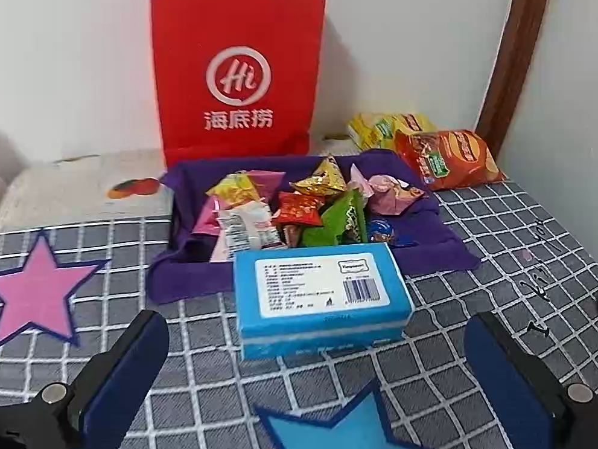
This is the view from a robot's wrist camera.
Is the blue tissue pack narrow enough to fit between fingers that open to 70 millimeters?
(A) No
(B) Yes
A
Across the image, toward the red bag near x=233, y=51, which way does the blue tissue pack need to go? Left or right?
(A) left
(B) right
A
If the matt purple cloth near x=183, y=271 were picked up and set down at the blue tissue pack, which way would it have moved across the image: left or right?
(A) left
(B) right
B
